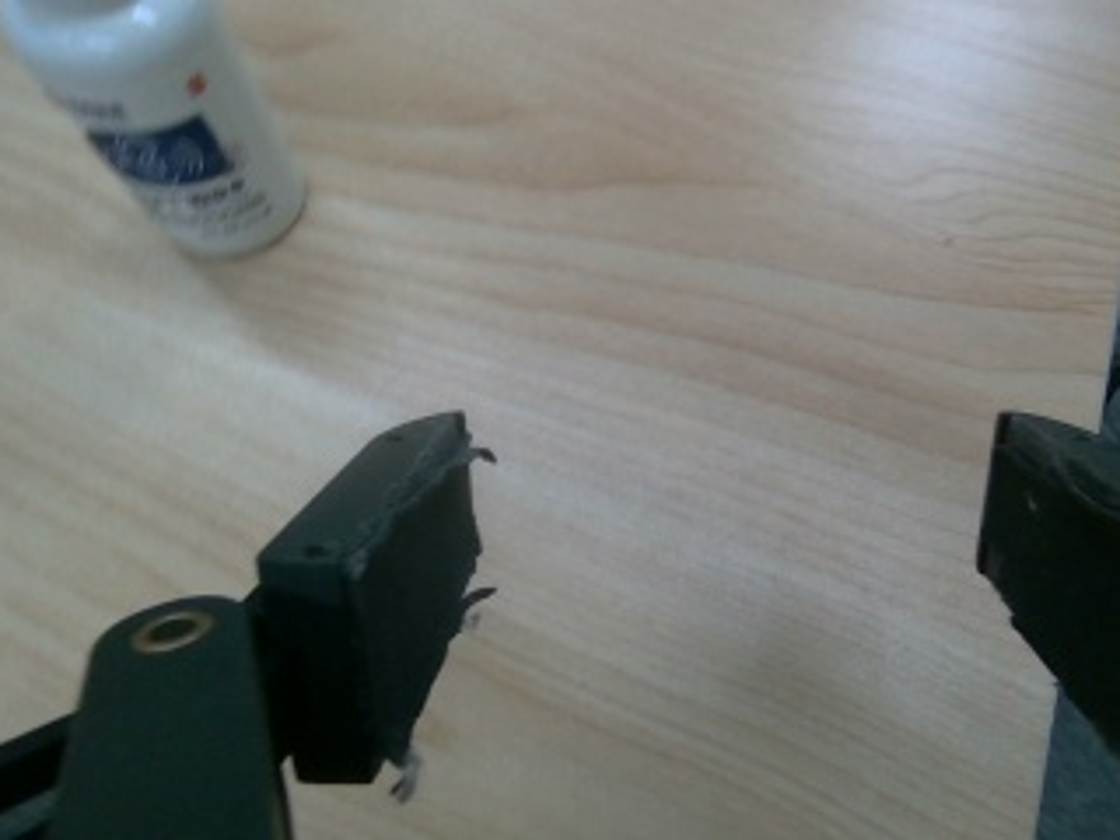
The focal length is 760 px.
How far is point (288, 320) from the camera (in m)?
0.15
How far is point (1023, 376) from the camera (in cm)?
16.3
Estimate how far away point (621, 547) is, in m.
0.14
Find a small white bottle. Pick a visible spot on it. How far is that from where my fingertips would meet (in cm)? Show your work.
Where the fingertips would meet: at (727, 463), depth ≈ 11.2 cm
Small white bottle: at (134, 61), depth ≈ 11.8 cm
Forward = object depth - fingertip depth = 11.8 - 11.2 = 0.6 cm
Right of the fingertips ≈ -9.2 cm
Down from the fingertips ≈ -6.2 cm
Total distance = √(forward² + right² + down²) = √(0.6² + (-9.2)² + (-6.2)²) = 11.1 cm
